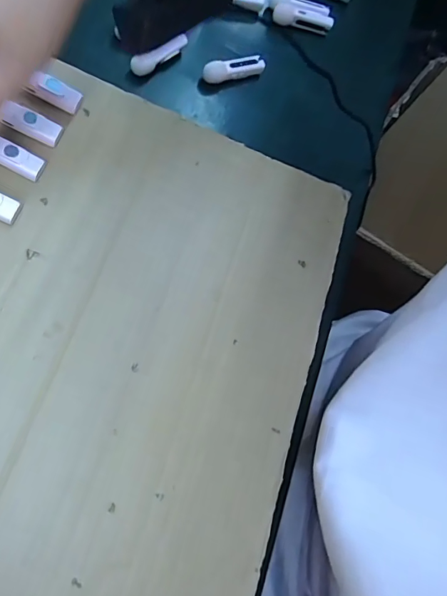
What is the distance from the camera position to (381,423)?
25.7 centimetres

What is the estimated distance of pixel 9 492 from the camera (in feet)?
0.779

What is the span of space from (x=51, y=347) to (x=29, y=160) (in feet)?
0.429

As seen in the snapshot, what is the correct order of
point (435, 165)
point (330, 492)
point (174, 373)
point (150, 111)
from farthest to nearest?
point (435, 165) > point (150, 111) > point (174, 373) > point (330, 492)

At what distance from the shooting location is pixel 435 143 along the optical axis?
0.717 metres

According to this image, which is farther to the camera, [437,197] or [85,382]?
[437,197]

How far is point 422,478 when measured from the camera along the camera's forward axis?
0.780 ft

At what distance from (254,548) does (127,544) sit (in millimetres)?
77

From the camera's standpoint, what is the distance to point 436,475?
23.6 cm

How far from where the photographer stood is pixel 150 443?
0.902 ft

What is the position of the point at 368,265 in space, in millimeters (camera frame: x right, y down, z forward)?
(173, -45, 599)

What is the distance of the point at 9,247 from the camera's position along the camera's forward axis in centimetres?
27.0

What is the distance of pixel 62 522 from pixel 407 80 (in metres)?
0.843

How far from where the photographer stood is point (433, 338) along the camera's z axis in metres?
0.247

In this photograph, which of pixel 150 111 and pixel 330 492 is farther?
pixel 150 111

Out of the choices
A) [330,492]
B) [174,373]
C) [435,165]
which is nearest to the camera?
[330,492]

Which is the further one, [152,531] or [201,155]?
[201,155]

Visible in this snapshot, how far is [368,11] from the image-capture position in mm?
676

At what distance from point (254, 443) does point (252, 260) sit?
0.414 feet

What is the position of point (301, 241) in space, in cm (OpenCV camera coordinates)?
(5.5, -4.6, 35.0)

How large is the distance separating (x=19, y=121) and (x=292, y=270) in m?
0.227

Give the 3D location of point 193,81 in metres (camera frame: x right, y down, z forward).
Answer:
(-0.033, -0.217, 0.421)

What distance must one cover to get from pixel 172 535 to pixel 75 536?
0.057 meters
